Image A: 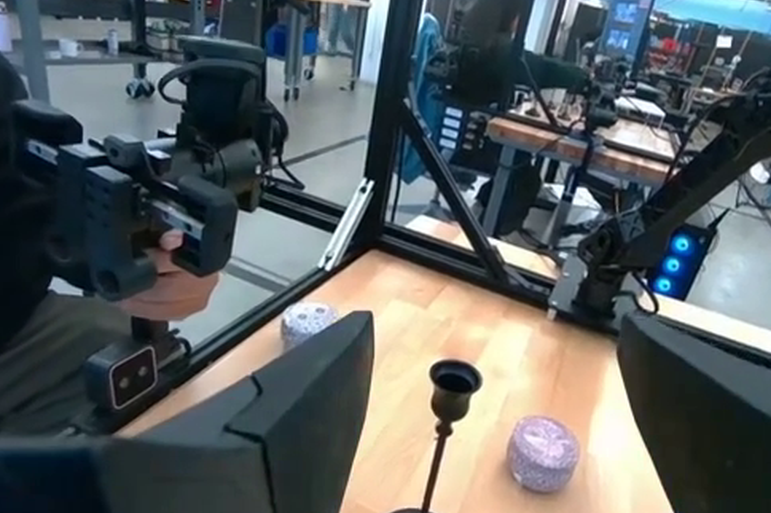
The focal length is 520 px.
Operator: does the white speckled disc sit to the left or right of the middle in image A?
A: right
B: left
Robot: A
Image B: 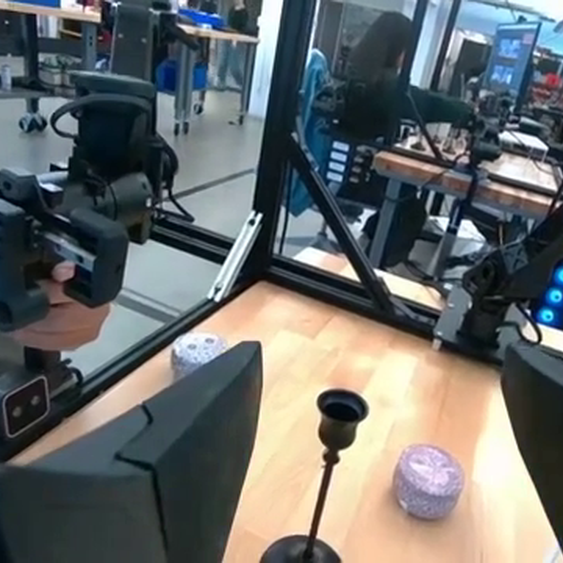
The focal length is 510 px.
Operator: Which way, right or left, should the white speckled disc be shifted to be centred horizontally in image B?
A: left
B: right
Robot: A
